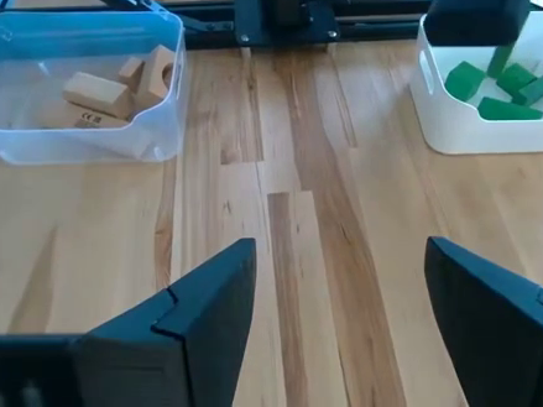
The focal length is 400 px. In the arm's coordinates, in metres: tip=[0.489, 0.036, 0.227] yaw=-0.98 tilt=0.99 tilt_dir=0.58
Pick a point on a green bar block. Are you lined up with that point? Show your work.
Green bar block: at (465, 77)
Where the gripper would land, going straight down: (315, 394)
Gap right in the picture ≈ 0.171 m
Gap up in the picture ≈ 0.315 m
Picture right, in the arm's axes = (cos(yaw), sin(yaw)) = (cos(-0.98), sin(-0.98)) = (0.557, -0.830)
Picture up, in the arm's axes = (-sin(yaw), cos(yaw)) = (0.830, 0.557)
Move = gap right · picture right + gap up · picture up = 0.171 · (0.557, -0.830) + 0.315 · (0.830, 0.557) = (0.357, 0.034) m
Target = tip + move = (0.489, 0.036) + (0.357, 0.034) = (0.846, 0.070) m
Length of the move = √(0.357² + 0.034²) = 0.359 m
Lined up (within 0.02 m)? 0.359 ≥ 0.02, so no
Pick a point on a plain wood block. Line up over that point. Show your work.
Plain wood block: at (92, 92)
Where the gripper would land, going straight down: (315, 394)
Gap right in the picture ≈ -0.231 m
Gap up in the picture ≈ 0.272 m
Picture right, in the arm's axes = (cos(yaw), sin(yaw)) = (cos(-0.98), sin(-0.98)) = (0.557, -0.830)
Picture up, in the arm's axes = (-sin(yaw), cos(yaw)) = (0.830, 0.557)
Move = gap right · picture right + gap up · picture up = -0.231 · (0.557, -0.830) + 0.272 · (0.830, 0.557) = (0.097, 0.343) m
Target = tip + move = (0.489, 0.036) + (0.097, 0.343) = (0.586, 0.379) m
Length of the move = √(0.097² + 0.343²) = 0.356 m
Lined up to begin with (within 0.02 m)? 0.356 ≥ 0.02, so no
